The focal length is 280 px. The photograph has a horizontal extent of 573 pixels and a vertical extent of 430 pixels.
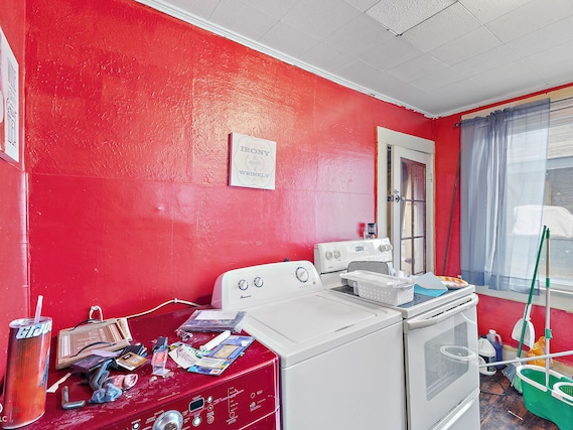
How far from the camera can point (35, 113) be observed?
1105 millimetres

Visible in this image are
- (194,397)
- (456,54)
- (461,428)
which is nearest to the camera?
(194,397)

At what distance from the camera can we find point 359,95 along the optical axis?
239cm

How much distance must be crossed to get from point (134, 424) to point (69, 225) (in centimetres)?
88

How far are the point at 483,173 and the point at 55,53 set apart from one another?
3.17 meters

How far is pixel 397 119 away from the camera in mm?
2707

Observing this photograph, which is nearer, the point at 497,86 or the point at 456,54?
the point at 456,54

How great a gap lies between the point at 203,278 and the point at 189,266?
0.11m

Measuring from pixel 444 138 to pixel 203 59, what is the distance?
2.60 m

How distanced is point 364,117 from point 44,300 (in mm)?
2391

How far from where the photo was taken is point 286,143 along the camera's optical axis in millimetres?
1901

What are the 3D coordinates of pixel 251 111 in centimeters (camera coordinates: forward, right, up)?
(173, -22, 63)

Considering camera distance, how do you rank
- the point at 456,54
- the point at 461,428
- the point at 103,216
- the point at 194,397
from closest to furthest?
the point at 194,397 < the point at 103,216 < the point at 461,428 < the point at 456,54

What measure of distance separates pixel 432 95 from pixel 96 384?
2.98 meters

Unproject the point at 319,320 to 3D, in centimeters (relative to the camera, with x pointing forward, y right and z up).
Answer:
(120, 14, -45)

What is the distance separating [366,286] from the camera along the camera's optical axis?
58.0 inches

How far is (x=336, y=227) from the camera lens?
7.19 ft

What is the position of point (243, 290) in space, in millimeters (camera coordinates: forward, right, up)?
(1389, -214, -371)

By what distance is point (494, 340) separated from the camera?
8.49ft

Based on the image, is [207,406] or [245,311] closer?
[207,406]

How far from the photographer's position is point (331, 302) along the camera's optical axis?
146 cm

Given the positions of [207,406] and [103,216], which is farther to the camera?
[103,216]

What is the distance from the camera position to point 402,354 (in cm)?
128
